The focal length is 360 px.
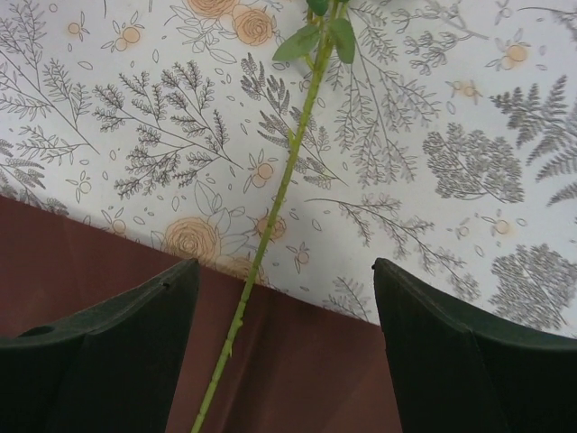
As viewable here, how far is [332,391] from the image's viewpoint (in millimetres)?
229

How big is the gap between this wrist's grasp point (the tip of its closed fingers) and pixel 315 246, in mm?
90

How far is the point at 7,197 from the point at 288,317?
0.684ft

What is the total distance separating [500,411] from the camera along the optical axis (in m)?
0.063

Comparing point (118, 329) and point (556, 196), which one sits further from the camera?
point (556, 196)

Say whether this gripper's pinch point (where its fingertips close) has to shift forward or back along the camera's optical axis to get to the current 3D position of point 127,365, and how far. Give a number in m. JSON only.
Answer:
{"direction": "back", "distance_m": 0.065}

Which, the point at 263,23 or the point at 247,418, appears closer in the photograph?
the point at 247,418

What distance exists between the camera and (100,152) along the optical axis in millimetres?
245

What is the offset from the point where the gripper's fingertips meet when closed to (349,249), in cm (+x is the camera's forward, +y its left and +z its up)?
(8.8, -4.2, 0.0)

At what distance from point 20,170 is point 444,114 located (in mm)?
298

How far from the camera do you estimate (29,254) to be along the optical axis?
237 mm

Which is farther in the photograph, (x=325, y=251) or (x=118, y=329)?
(x=325, y=251)

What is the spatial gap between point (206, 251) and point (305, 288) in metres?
0.070

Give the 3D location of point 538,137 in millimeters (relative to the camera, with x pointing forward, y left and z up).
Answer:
(240, -171, 57)

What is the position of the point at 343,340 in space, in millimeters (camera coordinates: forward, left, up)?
(231, -36, -78)

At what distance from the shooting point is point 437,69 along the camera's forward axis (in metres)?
0.245

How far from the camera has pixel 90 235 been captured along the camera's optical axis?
0.779 ft

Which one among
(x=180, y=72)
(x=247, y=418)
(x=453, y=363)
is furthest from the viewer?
(x=180, y=72)

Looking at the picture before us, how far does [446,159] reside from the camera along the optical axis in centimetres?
24.0

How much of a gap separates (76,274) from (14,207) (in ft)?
0.206

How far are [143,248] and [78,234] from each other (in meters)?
0.046

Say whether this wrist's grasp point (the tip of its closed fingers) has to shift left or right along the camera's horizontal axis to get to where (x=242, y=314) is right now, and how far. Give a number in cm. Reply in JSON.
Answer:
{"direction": "left", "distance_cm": 2.9}

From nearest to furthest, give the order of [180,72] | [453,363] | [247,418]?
[453,363], [247,418], [180,72]

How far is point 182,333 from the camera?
126 millimetres

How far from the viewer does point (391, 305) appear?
12.4cm

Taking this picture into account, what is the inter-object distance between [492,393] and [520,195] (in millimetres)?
217

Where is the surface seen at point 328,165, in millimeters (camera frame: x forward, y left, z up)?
(241, -27, 37)
